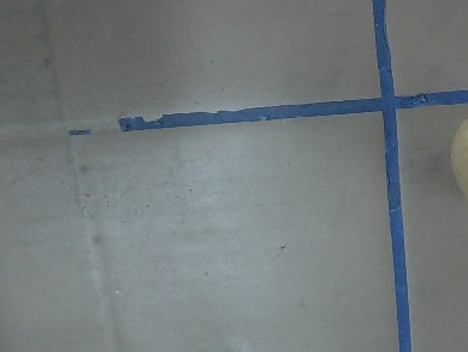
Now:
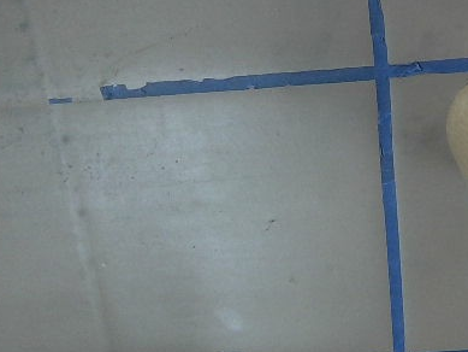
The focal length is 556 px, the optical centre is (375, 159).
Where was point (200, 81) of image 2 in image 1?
[214, 113]
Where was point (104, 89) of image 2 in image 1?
[122, 121]
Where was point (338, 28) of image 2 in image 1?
[347, 62]
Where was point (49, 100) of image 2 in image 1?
[69, 132]
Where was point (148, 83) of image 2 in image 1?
[165, 115]
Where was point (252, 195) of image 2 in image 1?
[262, 223]
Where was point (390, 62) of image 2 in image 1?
[396, 94]
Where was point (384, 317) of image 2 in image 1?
[391, 343]
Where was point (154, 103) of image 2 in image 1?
[170, 134]
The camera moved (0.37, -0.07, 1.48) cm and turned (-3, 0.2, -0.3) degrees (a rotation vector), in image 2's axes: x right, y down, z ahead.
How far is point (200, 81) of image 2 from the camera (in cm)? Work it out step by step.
In image 1: (214, 113)
Lens distortion: small
Without the rotation = (214, 113) rotated by (3, -0.2, 0.3) degrees = (211, 83)
Shift in x = 211 - 200 = 11 px
Pixels from centre = 211 - 375 = -164 px
Depth = (focal length * move right - pixels from centre * move ahead) / shift = (556 * 0.37 - (-164) * 1.48) / 11 = (205.72 - (-242.72)) / 11 = 448.44 / 11 = 40.8 cm
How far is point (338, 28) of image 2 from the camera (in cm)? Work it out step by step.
In image 1: (347, 62)
Lens distortion: small
Without the rotation = (347, 62) rotated by (3, -0.2, 0.3) degrees = (345, 32)
Shift in x = 345 - 338 = 7 px, too small to triangulate
Depth ≈ 39.7 cm
